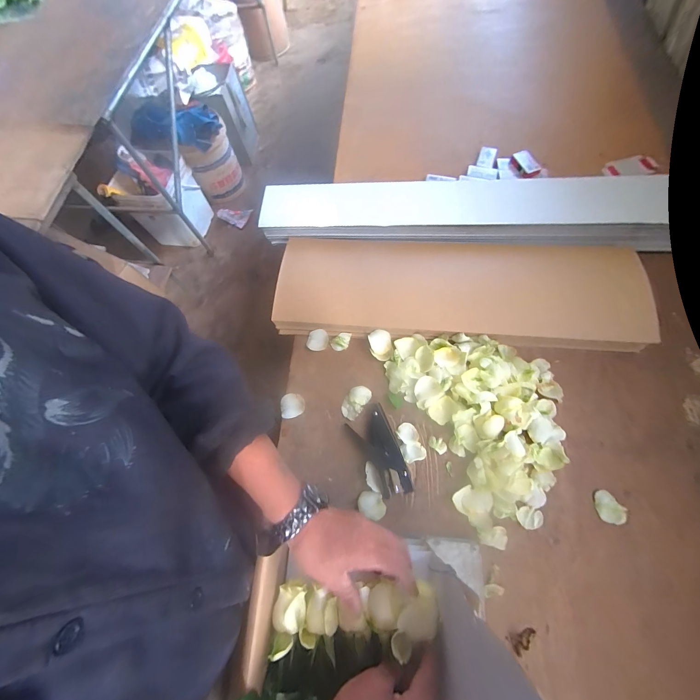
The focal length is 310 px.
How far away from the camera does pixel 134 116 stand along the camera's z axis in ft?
4.622

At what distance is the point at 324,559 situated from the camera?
32.0 cm

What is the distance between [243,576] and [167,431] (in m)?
0.158

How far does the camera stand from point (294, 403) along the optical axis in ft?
1.899

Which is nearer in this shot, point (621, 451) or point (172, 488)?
point (172, 488)

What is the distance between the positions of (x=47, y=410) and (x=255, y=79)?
8.701ft

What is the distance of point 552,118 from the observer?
0.827m

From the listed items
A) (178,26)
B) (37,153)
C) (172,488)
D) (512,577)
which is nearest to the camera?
(172,488)

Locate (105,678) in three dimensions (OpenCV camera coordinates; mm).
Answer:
(-142, 190, 177)

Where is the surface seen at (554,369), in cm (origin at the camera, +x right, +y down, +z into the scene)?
(38.6, 3.6, 57.7)

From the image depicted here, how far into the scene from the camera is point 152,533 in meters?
0.198

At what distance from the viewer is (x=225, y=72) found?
1.580 meters

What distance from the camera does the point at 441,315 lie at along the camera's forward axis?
58.6 cm

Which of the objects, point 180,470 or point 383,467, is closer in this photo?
point 180,470

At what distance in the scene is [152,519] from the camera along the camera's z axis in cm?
19.8

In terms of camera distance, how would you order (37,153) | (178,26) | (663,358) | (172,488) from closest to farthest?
1. (172,488)
2. (663,358)
3. (37,153)
4. (178,26)

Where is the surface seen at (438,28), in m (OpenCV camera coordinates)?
(0.288, -1.053, 1.002)

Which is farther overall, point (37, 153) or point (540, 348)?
point (37, 153)

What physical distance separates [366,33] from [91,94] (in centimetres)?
91.0

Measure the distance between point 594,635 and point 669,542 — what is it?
6.98 inches

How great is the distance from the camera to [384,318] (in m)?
0.594

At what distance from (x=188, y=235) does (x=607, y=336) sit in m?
1.681

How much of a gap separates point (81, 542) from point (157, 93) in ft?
6.193
